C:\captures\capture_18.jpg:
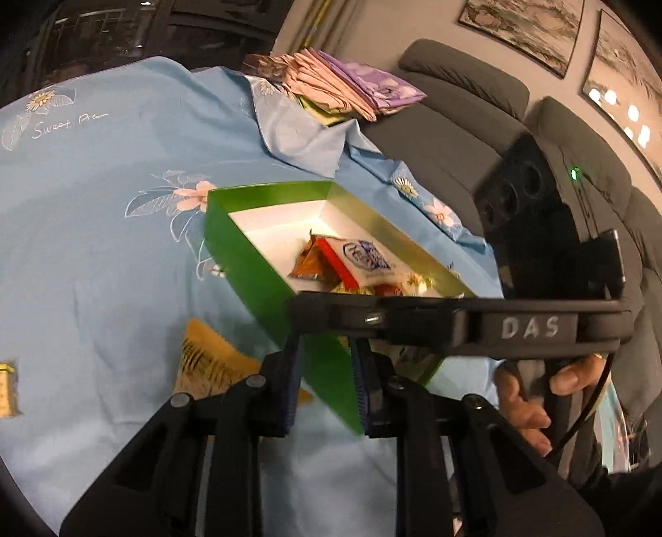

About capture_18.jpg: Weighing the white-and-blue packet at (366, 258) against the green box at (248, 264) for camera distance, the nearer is the green box.
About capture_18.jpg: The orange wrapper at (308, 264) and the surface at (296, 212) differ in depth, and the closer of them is the orange wrapper at (308, 264).
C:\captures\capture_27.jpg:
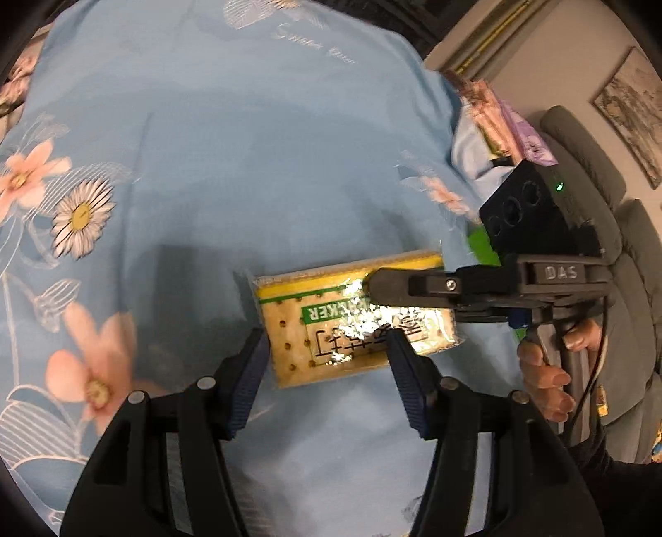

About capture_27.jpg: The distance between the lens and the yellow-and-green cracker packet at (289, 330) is 11.6 centimeters.
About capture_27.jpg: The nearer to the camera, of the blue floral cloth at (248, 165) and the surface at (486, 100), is the blue floral cloth at (248, 165).
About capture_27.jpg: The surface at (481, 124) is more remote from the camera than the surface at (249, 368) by 51.8 centimeters.
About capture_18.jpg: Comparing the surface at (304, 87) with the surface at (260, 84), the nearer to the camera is the surface at (260, 84).
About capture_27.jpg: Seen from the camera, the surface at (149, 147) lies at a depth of 16.3 centimeters.
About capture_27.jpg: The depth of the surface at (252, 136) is 24.0 centimeters.
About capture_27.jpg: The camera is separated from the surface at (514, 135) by 63.0 centimeters.
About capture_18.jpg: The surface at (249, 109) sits 48.8 centimeters from the camera.
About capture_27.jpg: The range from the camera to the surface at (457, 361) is 21.1 centimeters.
